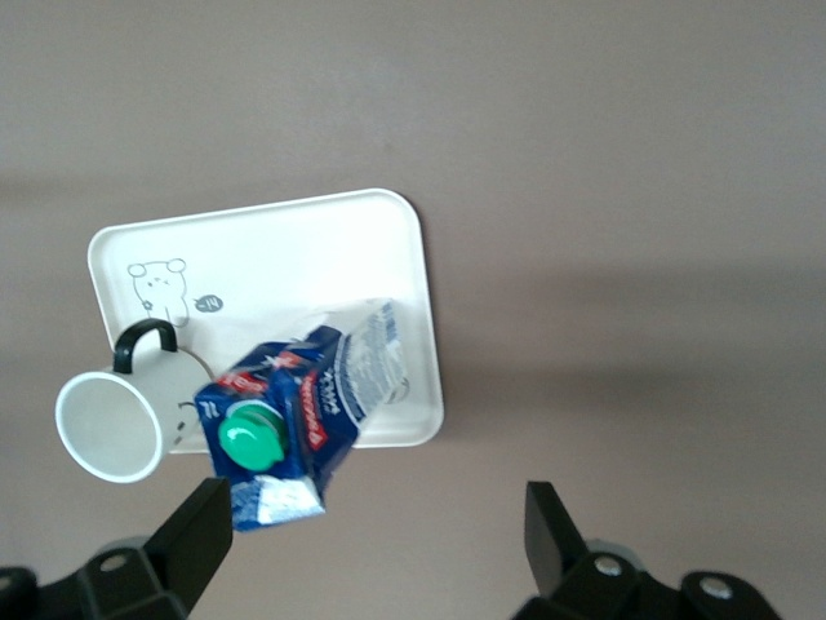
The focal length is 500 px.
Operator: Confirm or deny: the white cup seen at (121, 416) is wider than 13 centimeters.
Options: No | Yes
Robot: No
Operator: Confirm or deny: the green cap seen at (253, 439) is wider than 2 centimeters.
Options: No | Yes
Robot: Yes
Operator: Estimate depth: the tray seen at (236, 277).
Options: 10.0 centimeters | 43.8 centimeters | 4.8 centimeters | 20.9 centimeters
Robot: 43.8 centimeters
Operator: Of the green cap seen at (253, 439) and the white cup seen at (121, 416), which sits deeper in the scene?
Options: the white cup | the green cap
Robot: the white cup
